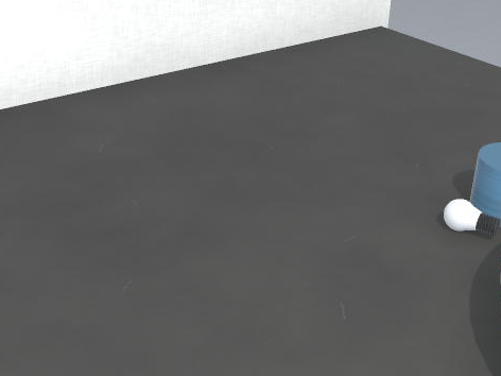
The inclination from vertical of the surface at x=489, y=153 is 90°.
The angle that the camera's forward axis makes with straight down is 62°.
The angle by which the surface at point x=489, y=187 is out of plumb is 0°.
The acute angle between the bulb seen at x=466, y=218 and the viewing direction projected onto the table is 55°.
